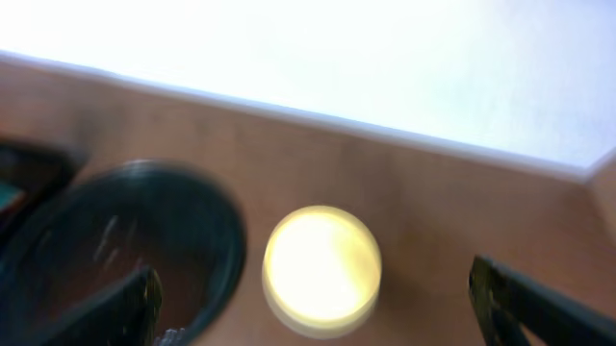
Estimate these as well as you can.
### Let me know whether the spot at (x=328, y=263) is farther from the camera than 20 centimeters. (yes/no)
yes

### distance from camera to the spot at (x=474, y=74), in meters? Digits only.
0.576

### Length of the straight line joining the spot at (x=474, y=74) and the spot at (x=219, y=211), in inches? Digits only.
21.0

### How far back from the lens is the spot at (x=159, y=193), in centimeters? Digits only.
57.5

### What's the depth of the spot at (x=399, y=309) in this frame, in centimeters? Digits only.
48.2

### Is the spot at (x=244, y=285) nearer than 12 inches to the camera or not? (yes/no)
no

